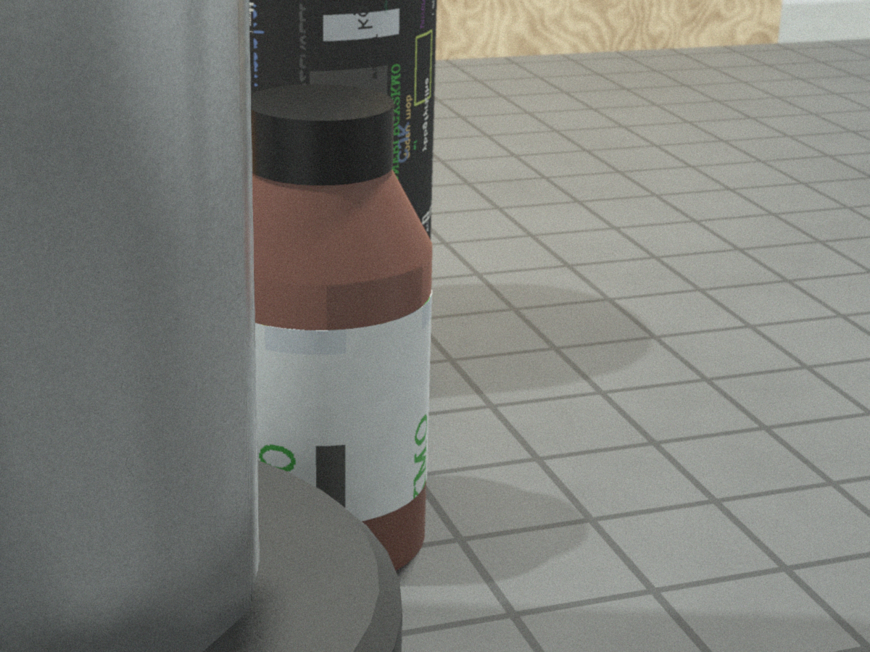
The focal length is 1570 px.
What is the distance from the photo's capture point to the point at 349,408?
12.46 inches

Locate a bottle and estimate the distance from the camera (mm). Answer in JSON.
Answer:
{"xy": [341, 307], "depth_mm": 308}

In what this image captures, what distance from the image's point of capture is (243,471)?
0.248 m

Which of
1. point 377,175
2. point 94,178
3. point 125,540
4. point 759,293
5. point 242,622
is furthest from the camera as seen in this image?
point 759,293

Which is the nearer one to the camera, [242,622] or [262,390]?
[242,622]

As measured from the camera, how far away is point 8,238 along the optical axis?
0.207m

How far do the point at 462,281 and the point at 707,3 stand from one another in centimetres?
58.2

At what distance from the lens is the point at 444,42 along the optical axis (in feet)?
3.202

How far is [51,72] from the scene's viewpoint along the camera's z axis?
0.200 meters

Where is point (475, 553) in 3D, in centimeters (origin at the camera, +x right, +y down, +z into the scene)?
(0.9, 5.0, 34.6)

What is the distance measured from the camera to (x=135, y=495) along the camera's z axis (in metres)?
0.228

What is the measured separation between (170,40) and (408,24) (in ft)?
0.611

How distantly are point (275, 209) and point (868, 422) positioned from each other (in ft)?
0.611

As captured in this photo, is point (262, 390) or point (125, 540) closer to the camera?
point (125, 540)

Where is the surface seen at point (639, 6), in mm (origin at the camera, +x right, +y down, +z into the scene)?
(132, -206, 1011)

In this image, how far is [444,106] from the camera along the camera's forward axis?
71.6 cm

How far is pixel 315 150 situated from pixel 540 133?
382mm

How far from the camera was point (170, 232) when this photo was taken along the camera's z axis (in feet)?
0.715
